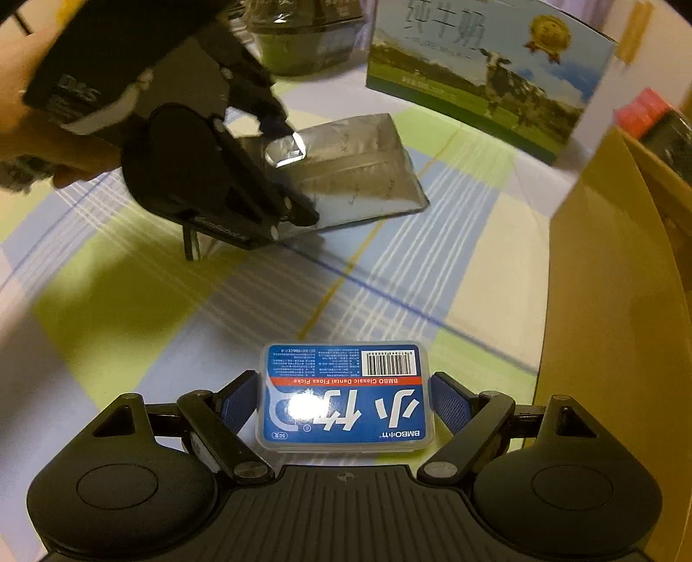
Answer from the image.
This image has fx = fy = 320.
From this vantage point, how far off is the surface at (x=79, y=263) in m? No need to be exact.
0.21 meters
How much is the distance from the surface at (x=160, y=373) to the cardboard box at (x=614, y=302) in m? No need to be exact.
0.27 meters
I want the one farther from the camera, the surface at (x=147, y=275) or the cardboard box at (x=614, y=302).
the surface at (x=147, y=275)
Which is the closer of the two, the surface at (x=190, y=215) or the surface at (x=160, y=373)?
the surface at (x=190, y=215)
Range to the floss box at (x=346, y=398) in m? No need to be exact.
0.13 meters
